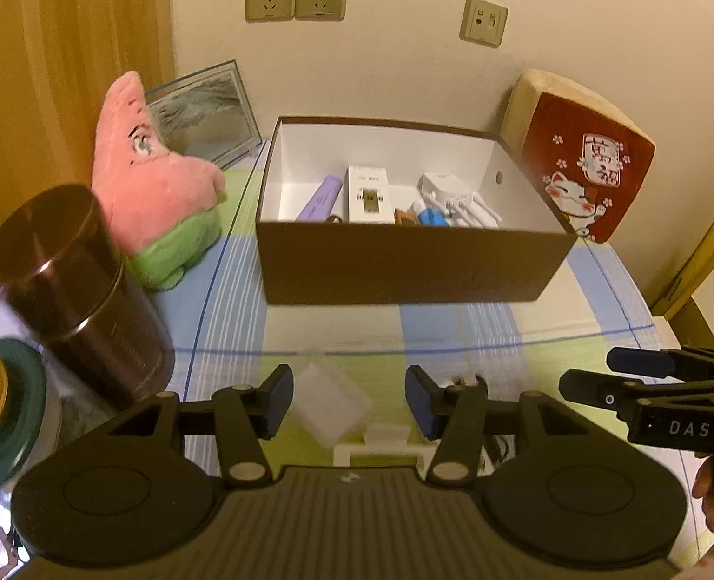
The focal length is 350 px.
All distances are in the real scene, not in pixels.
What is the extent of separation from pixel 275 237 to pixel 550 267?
0.31 metres

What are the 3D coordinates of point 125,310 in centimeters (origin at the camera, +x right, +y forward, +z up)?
(-17.0, 21.3, -1.5)

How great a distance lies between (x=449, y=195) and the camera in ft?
1.52

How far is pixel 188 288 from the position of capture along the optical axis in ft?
1.22

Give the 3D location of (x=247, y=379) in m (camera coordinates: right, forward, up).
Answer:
(-0.104, 0.312, -0.086)

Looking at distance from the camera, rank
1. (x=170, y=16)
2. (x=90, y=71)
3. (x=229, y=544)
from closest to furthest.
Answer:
(x=229, y=544), (x=90, y=71), (x=170, y=16)

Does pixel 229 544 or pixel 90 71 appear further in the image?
pixel 90 71

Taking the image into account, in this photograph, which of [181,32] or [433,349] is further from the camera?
[181,32]

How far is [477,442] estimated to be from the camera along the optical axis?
0.229 ft

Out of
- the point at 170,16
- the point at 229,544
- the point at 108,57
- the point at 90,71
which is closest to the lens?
the point at 229,544

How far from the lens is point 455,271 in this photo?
0.35 meters

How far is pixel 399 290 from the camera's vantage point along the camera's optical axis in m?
0.37

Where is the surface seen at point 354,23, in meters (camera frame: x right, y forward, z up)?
(-0.001, 0.463, 0.455)

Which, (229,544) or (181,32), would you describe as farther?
(181,32)

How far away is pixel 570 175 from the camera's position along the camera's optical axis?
453 mm

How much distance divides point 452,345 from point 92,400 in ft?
1.11

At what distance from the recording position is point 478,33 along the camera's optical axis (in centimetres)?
47.4

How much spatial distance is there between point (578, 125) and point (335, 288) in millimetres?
429

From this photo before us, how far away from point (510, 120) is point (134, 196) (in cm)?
59.2

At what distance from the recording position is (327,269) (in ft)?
1.08

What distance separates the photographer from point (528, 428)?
0.07 meters

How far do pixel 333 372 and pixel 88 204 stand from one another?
258mm

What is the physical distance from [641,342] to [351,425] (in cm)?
44.3
